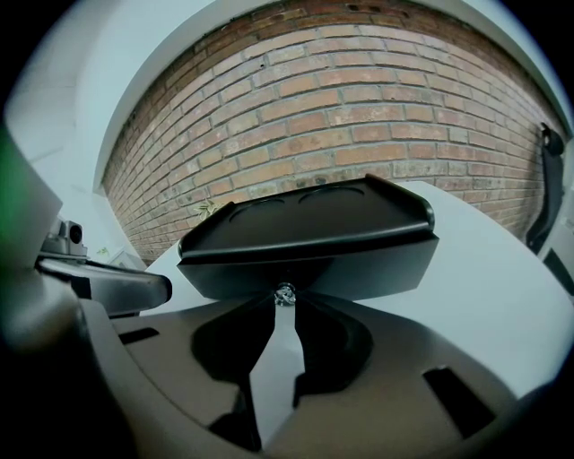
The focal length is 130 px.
Which would the camera see as farther away: the point at (x=244, y=305) or the point at (x=188, y=219)?
point at (x=188, y=219)

closer one? the point at (x=376, y=277) / the point at (x=186, y=229)
point at (x=376, y=277)

Compute the depth of the point at (x=273, y=173) in camera coordinates. Give it in metres. Round it. Number only.
0.42

